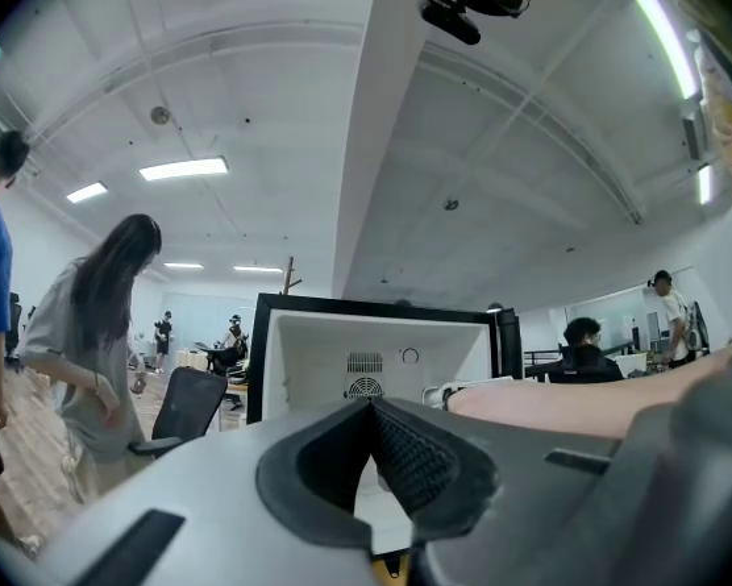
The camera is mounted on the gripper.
Q: What depth would a depth sensor at the camera report for pixel x=224, y=387? Report lengths in meters. Round it.
A: 0.9 meters
Q: distance camera pixel x=194, y=217
Report lengths in meters. Round it.
A: 3.2 meters
Q: Based on this photo, what's the distance between pixel x=485, y=320 and pixel x=194, y=217? Report lengths in meters. Round it.
A: 5.0 meters
Q: Find the depth of pixel x=504, y=171. Report lengths in meters. Round it.
A: 2.2 meters
Q: Camera-wise, pixel x=535, y=315 or pixel x=306, y=211, which is closer?
A: Pixel x=306, y=211
